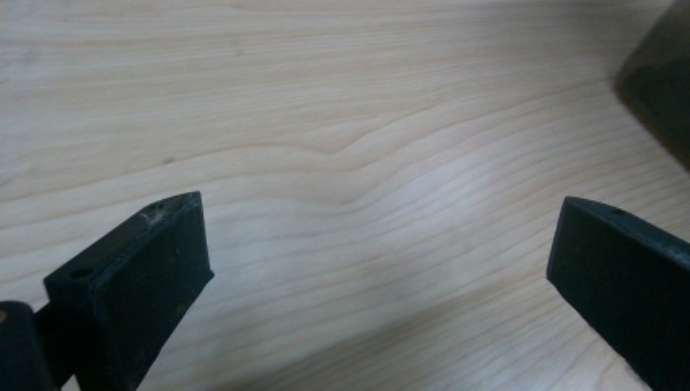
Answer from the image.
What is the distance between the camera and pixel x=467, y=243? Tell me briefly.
Its depth is about 13.8cm.

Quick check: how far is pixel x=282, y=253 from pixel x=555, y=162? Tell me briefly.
They're about 13.4cm apart.

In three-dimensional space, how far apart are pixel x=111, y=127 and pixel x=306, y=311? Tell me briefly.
Just about 10.9cm.

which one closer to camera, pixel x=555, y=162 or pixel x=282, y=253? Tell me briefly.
It's pixel x=282, y=253.

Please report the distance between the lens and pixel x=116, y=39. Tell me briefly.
About 16.8cm from the camera.

